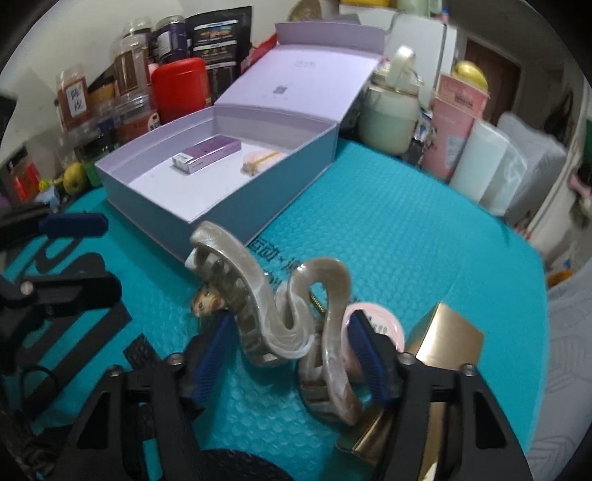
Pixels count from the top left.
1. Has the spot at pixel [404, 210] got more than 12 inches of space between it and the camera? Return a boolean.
false
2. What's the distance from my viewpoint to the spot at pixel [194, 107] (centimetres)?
29.9 centimetres
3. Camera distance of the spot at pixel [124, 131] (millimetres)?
247 millimetres
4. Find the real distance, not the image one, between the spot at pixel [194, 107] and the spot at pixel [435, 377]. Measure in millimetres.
431 millimetres
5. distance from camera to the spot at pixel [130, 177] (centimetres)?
24.4 centimetres
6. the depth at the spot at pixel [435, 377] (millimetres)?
65 millimetres
